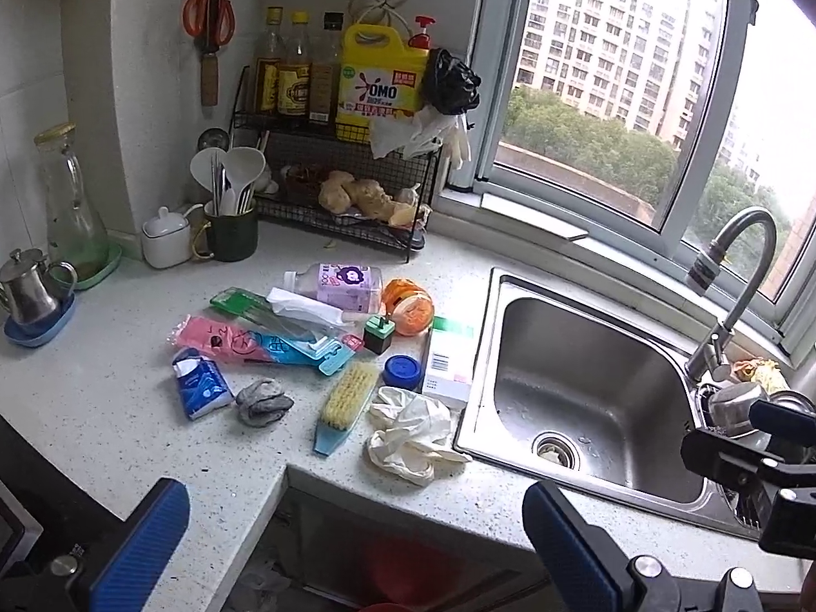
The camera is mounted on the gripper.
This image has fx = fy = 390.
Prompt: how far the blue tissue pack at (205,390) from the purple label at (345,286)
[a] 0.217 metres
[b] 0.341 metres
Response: a

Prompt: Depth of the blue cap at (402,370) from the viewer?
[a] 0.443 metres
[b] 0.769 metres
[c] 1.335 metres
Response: a

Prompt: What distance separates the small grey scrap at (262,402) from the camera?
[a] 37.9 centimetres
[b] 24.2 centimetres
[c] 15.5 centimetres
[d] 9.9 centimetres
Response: a

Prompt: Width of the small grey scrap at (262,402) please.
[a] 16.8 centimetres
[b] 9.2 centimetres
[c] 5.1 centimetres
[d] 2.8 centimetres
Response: c

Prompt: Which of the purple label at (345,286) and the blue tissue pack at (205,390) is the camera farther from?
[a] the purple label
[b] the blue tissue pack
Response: a

